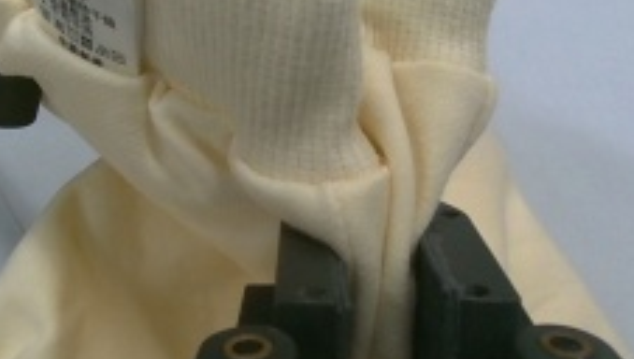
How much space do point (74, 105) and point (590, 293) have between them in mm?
159

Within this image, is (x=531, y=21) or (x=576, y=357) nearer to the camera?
(x=576, y=357)

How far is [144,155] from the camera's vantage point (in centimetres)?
9.8

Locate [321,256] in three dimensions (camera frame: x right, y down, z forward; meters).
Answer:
(0.001, 0.011, 0.086)

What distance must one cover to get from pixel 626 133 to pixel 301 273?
0.190 metres

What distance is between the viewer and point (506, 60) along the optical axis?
25.8 cm

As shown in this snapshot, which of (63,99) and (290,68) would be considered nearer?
(290,68)

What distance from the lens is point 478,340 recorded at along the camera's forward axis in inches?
2.96

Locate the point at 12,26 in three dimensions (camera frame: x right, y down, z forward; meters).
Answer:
(-0.046, -0.023, 0.093)

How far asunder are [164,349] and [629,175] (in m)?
0.168

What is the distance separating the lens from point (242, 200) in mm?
96

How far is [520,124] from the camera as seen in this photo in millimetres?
235

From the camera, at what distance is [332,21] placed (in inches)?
2.98

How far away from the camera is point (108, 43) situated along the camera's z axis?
9.1cm

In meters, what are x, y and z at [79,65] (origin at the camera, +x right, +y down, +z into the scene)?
(-0.037, -0.017, 0.095)

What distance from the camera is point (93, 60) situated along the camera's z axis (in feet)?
0.309

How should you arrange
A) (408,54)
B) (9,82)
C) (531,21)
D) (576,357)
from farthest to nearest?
(531,21)
(9,82)
(408,54)
(576,357)

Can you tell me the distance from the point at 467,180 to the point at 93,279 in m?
0.121

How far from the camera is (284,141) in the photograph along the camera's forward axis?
3.35 inches

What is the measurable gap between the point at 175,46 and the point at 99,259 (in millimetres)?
110

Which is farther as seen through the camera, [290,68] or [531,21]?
[531,21]

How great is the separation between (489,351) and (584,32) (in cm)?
22.7

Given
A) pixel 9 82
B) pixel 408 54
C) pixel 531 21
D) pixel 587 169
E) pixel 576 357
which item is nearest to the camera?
pixel 576 357
